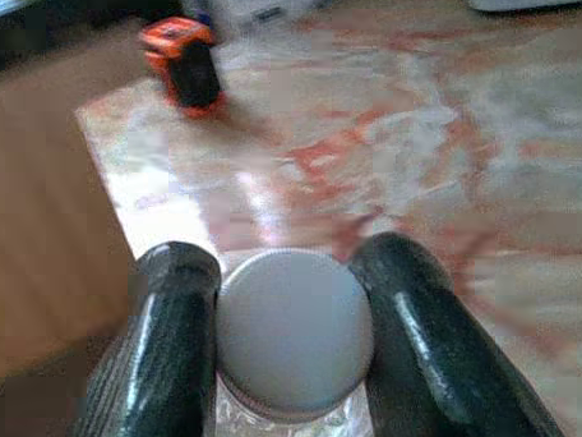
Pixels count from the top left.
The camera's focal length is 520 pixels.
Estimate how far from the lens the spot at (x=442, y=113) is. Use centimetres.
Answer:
It's roughly 49.6 cm from the lens.
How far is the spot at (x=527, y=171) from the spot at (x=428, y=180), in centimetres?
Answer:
That's roughly 7.3 cm.
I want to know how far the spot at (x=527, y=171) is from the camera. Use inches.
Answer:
Somewhere near 16.0 in.
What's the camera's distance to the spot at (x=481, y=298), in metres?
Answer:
It's 0.324 m away.
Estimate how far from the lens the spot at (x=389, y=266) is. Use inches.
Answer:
3.4 in.
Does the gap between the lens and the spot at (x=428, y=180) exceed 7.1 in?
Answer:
Yes.
